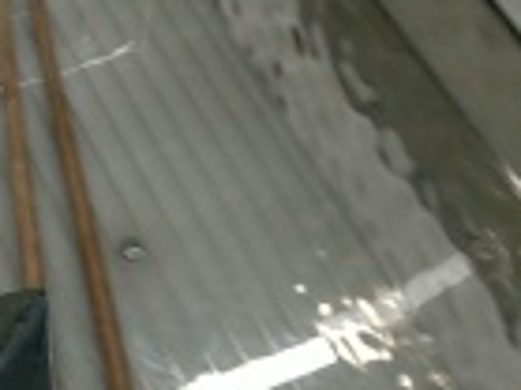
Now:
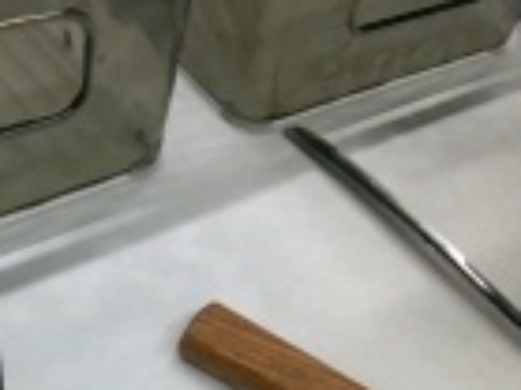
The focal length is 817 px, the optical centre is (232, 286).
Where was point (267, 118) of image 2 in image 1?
out of view
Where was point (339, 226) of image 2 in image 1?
out of view
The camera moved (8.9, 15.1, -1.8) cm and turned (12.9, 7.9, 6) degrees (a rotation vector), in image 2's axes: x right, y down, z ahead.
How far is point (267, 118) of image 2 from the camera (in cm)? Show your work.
In image 1: out of view, so can't triangulate
Depth ≈ 27.3 cm
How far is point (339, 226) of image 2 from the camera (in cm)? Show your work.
In image 1: out of view, so can't triangulate
Depth ≈ 25.2 cm
